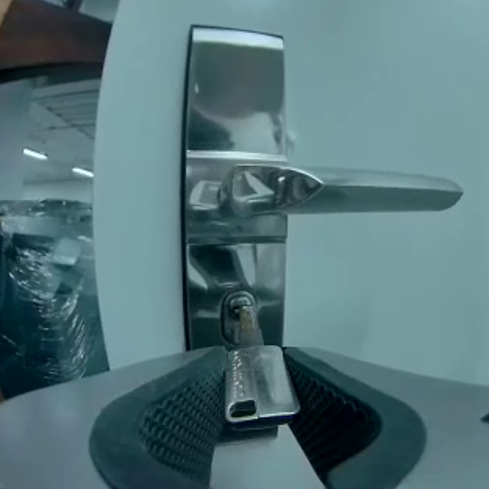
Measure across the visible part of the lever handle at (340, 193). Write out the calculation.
Real size: about 2.1 cm
Edges: (340, 169), (340, 211)
Apparent size = 211 - 169 = 42 px
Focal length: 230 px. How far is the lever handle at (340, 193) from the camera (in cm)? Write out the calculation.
Distance = focal length * real size / apparent size = 230 * 2.1 / 42 = 11.5 cm
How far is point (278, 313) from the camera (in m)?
0.157
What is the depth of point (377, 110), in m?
0.169
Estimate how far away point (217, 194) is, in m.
0.140
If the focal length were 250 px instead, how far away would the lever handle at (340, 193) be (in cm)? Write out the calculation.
Distance = focal length * real size / apparent size = 250 * 2.1 / 42 = 12.5 cm
